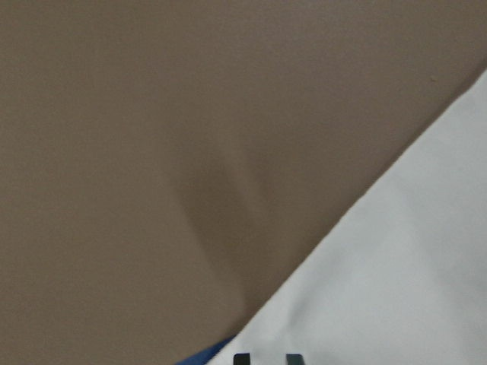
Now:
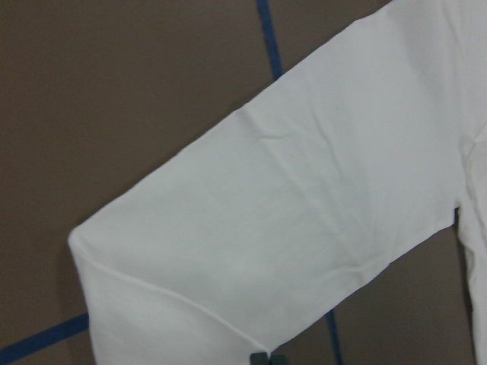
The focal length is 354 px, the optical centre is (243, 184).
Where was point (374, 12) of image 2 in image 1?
out of view
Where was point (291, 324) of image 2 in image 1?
out of view
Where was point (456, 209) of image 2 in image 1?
out of view
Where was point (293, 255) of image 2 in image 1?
out of view
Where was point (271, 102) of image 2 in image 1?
out of view
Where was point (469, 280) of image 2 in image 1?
out of view
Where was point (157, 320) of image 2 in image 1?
out of view
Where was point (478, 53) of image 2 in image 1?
out of view
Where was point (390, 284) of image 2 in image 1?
out of view
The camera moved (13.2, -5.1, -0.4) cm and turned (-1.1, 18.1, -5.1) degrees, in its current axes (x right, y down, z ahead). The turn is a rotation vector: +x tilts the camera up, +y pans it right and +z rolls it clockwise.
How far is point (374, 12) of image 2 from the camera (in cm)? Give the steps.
Same point in image 1: out of view, so can't triangulate
Depth by eye ~ 31.2 cm
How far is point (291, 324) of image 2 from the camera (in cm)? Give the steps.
Same point in image 1: out of view, so can't triangulate
Depth by eye ~ 27.6 cm
